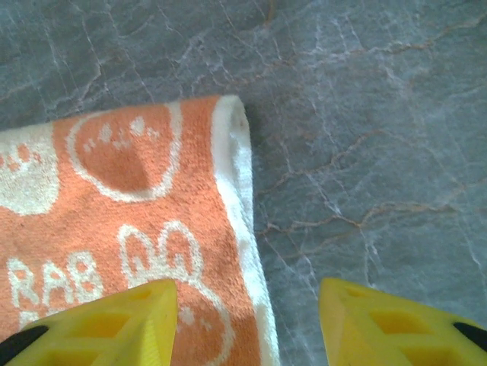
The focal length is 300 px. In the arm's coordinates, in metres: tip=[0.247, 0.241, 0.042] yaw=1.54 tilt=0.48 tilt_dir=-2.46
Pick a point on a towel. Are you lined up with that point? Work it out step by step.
Towel: at (120, 198)
Going straight down, the gripper lands at: (259, 276)
Error right in the image ~ -0.054 m
Error up in the image ~ 0.026 m
Image right, in the arm's axes = (cos(yaw), sin(yaw)) = (cos(1.54), sin(1.54)) = (0.031, 1.000)
Image up, in the arm's axes = (-sin(yaw), cos(yaw)) = (-1.000, 0.031)
Move = error right * image right + error up * image up = -0.054 * (0.031, 1.000) + 0.026 * (-1.000, 0.031) = (-0.028, -0.053) m
Goal = tip + move = (0.247, 0.241) + (-0.028, -0.053) = (0.219, 0.188) m
Distance to move = sqrt((-0.028)**2 + (-0.053)**2) = 0.060 m
Lined up (within 0.02 m)? 0.060 >= 0.02, so no
